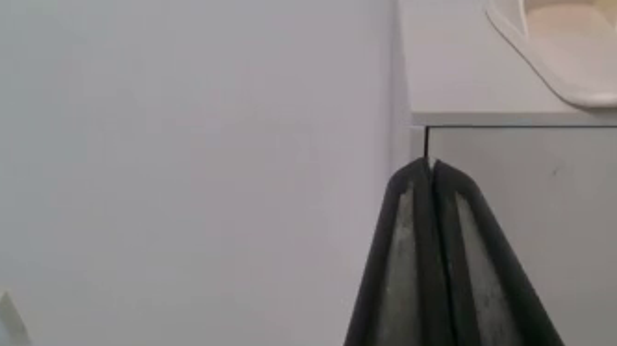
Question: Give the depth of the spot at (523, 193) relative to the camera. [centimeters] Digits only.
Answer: 31.7

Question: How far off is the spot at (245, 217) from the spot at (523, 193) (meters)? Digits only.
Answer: 0.371

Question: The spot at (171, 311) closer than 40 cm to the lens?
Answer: no

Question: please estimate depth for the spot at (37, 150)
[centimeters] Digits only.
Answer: 61.0

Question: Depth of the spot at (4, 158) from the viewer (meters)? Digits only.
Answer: 0.619

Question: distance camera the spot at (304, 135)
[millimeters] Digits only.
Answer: 579

